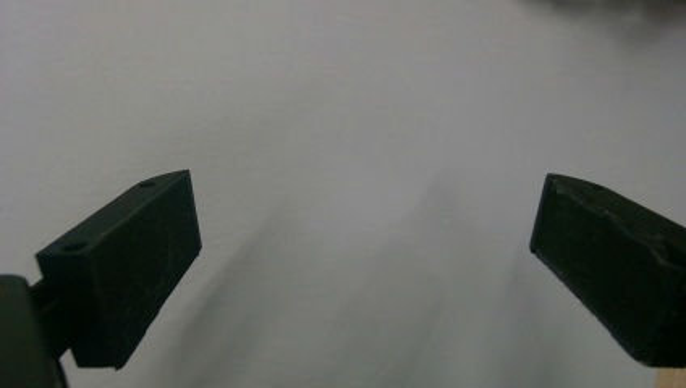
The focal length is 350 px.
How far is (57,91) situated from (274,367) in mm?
147

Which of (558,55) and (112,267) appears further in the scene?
(558,55)

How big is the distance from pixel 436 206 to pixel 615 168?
83mm

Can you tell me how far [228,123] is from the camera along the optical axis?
147 mm

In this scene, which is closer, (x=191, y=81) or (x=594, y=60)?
(x=191, y=81)

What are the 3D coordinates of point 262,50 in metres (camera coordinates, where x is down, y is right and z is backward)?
(-0.069, -0.039, -0.168)

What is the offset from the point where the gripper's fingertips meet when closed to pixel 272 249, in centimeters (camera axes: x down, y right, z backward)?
(1.8, -3.5, -1.2)

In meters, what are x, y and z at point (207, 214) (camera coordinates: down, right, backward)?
(0.007, -0.049, -0.128)

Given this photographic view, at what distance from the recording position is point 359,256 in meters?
0.12

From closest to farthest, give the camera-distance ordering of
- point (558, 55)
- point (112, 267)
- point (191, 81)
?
point (112, 267) < point (191, 81) < point (558, 55)

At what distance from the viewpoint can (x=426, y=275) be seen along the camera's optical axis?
123 millimetres

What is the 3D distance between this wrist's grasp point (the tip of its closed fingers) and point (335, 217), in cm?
2.4

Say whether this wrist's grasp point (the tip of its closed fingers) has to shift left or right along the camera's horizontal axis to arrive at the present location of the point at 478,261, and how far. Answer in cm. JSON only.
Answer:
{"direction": "right", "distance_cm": 3.8}

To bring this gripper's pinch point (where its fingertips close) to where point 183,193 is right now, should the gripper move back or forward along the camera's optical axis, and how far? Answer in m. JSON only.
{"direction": "back", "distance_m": 0.026}

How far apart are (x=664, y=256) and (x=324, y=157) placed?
0.11 m

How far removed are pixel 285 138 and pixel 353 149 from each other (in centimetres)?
2.8

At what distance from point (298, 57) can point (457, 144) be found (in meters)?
0.08

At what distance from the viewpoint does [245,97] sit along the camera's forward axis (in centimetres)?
15.4

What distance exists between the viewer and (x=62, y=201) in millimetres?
126

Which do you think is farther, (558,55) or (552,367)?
(558,55)

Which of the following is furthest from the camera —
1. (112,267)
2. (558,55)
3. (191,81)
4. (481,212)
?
(558,55)

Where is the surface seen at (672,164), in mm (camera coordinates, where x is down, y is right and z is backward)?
(-13, 143, -152)

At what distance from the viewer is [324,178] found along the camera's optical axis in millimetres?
138

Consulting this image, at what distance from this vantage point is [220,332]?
0.11 meters

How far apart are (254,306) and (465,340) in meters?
0.07

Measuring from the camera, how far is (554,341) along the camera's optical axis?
0.11m

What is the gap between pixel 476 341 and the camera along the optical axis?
113 mm
